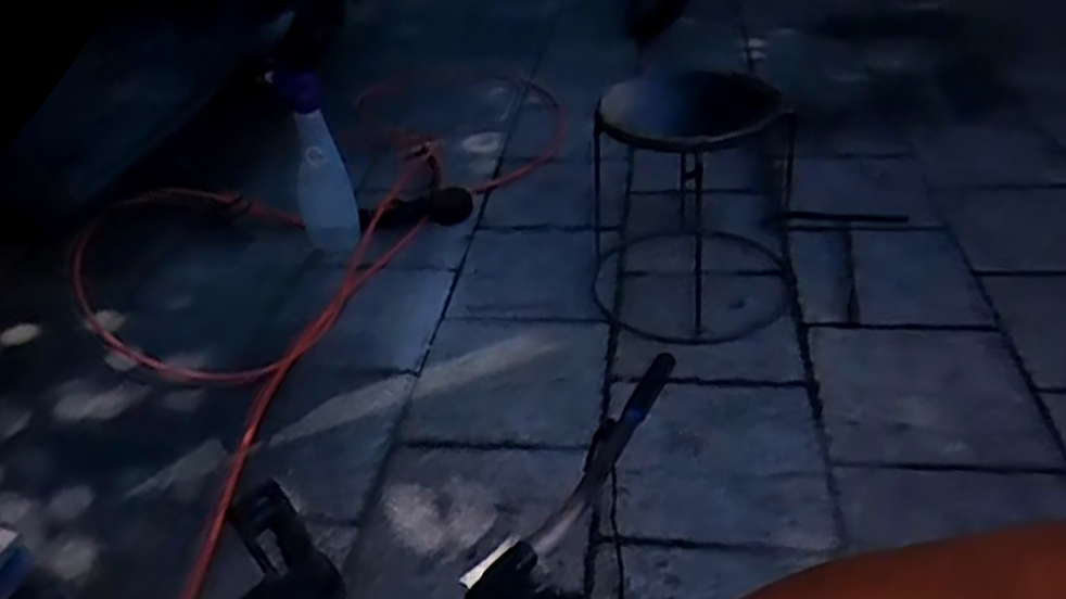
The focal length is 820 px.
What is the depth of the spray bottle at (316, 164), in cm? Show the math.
Edges: (292, 70), (340, 252)
Physical size ≈ 29.1 cm
Size in pixels = sqrt((340 - 292)^2 + (252 - 70)^2) = 188 px
Distance from the camera = focal length * physical size / size in pixels = 820 * 29.1 / 188 = 126.9 cm
